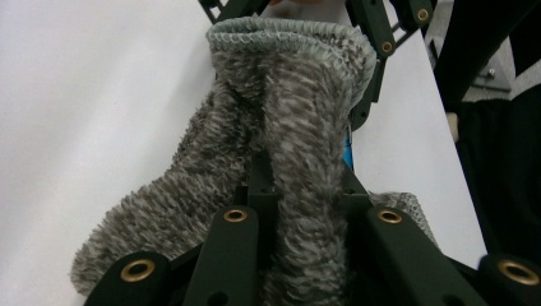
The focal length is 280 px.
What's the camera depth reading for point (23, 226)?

Roughly 135 millimetres from the viewpoint.

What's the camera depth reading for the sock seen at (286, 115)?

Roughly 84 millimetres from the viewpoint.

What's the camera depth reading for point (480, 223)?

Roughly 223 millimetres from the viewpoint.

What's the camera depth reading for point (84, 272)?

Roughly 97 millimetres from the viewpoint.

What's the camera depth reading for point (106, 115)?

Roughly 173 millimetres from the viewpoint.

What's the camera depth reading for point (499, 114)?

Roughly 299 millimetres from the viewpoint.

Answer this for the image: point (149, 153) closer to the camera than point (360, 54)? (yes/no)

No.

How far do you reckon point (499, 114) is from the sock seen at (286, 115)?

Somewhere around 327 millimetres.

